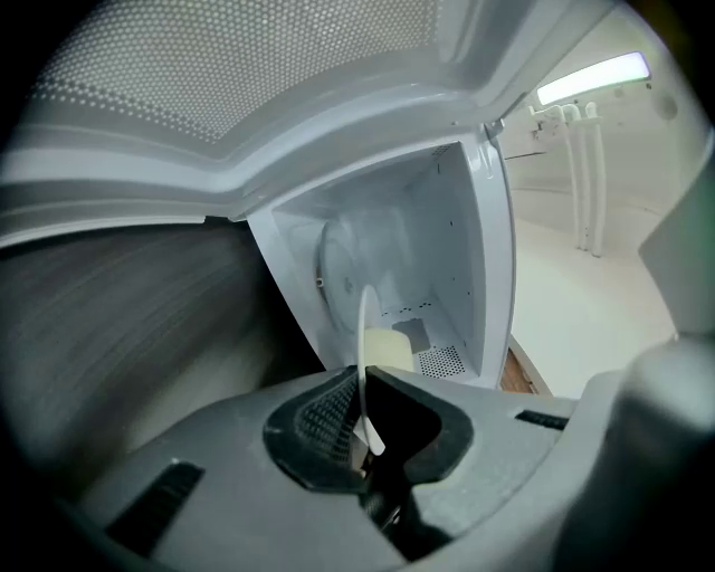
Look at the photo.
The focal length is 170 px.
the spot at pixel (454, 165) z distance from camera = 4.9 in
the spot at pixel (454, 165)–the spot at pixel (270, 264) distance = 8.1 in
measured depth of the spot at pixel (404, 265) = 16.4 in
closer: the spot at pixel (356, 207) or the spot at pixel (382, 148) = The spot at pixel (382, 148)
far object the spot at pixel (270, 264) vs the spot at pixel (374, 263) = The spot at pixel (374, 263)
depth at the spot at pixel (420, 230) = 14.6 in
